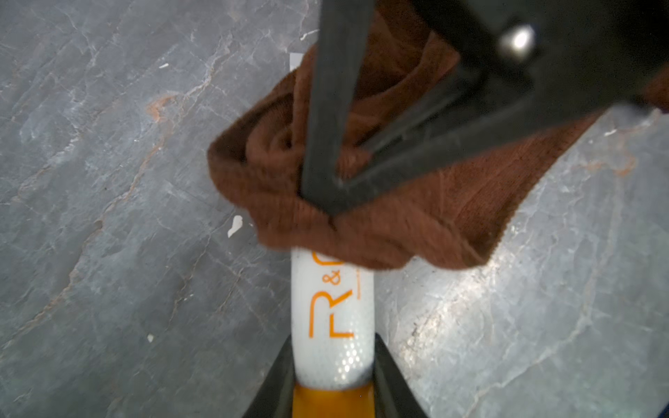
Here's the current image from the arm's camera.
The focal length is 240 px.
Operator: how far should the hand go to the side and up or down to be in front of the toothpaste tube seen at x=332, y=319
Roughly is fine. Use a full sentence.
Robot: To center the toothpaste tube seen at x=332, y=319 on the tool axis, the gripper moves 0 millimetres right and 26 millimetres up.
